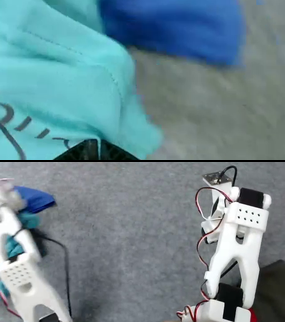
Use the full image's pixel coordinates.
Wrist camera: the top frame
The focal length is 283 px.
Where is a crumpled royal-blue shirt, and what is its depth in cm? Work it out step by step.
Position in the image: (167, 5)
Edge pixels: (100, 10), (240, 10)
Size in the image = 240 - 100 = 140 px
True size: about 9.2 cm
Distance = focal length * true size / size in the image = 283 * 9.2 / 140 = 18.6 cm
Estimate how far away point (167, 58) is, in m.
0.194
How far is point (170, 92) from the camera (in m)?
0.200
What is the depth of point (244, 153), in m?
0.216
